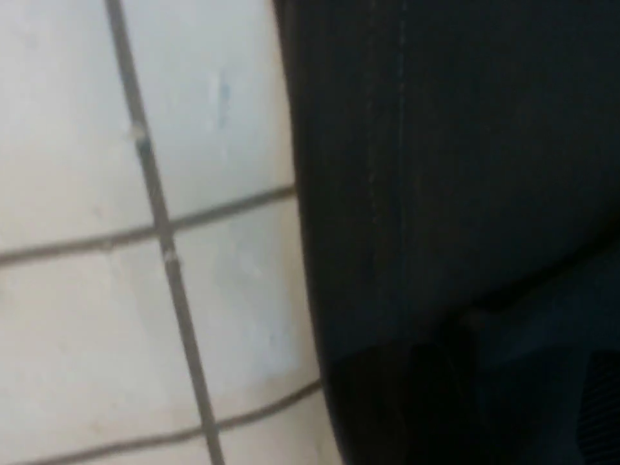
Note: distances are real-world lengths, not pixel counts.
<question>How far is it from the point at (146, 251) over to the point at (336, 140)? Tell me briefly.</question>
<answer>Approximately 4.0 cm.</answer>
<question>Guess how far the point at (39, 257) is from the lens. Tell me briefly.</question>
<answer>It's about 10.0 cm away.</answer>
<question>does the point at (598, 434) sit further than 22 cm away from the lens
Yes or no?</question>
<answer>no</answer>
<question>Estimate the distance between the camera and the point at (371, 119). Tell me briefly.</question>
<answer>It's about 10.7 cm away.</answer>
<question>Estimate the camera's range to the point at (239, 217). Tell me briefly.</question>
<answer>It's 10.8 cm away.</answer>
